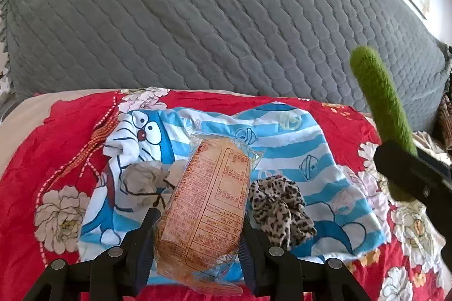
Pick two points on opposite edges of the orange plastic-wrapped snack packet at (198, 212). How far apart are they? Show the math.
Actual size ~ 4.1 cm
Edge pixels: (165, 208), (243, 218)
Size in pixels = sqrt((243 - 165)**2 + (218 - 208)**2) = 79 px
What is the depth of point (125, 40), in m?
0.416
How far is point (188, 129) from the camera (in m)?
0.310
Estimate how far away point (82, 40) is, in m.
0.394
